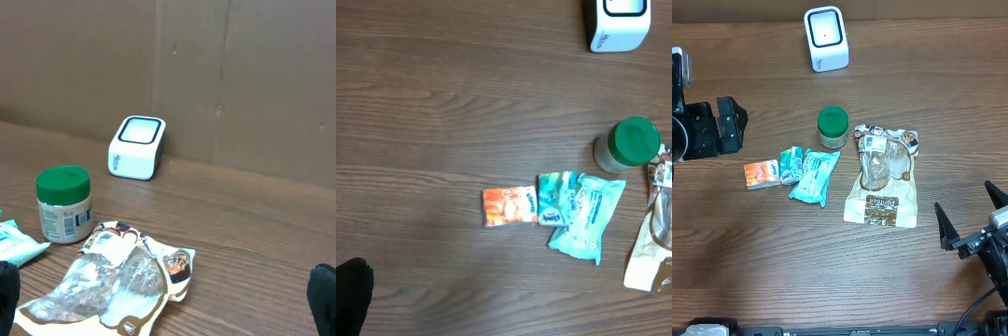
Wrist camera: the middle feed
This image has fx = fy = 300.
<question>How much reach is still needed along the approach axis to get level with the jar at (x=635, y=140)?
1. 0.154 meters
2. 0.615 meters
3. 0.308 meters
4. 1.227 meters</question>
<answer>3</answer>
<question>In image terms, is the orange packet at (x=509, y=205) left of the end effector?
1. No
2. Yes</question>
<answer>2</answer>
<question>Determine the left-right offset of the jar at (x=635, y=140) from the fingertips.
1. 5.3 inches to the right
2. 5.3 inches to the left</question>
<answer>1</answer>
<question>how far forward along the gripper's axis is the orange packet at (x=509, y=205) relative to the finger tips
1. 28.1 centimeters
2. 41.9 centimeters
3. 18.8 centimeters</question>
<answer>1</answer>
